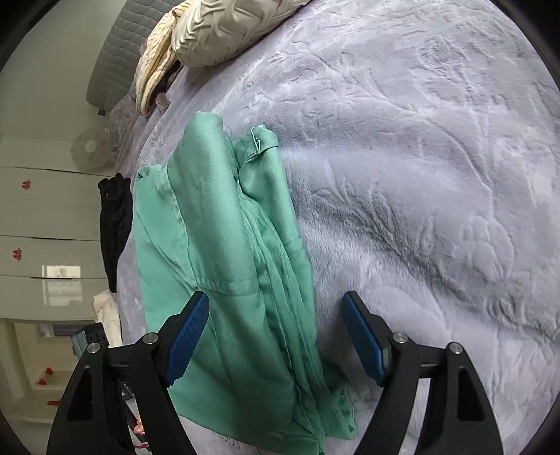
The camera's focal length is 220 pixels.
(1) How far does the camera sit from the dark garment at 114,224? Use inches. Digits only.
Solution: 21.9
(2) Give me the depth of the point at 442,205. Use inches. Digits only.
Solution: 3.4
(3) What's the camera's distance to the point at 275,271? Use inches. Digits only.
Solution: 5.3
